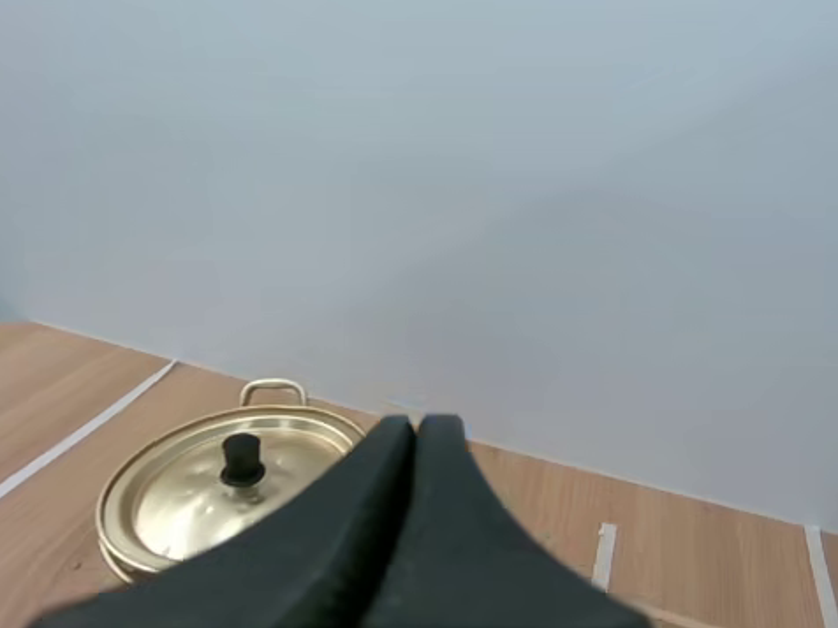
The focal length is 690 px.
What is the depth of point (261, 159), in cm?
57.9
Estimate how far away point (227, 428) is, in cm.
49.6
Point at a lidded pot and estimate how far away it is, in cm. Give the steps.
Location: (229, 484)
Edge pixels: (100, 544), (323, 410)
Size in the image = √((323 − 100)² + (544 − 410)²) = 260 px
Physical size ≈ 16.5 cm
Distance = focal length × physical size ÷ size in the image = 690 × 16.5 ÷ 260 = 43.8 cm
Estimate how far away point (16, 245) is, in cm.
69.4
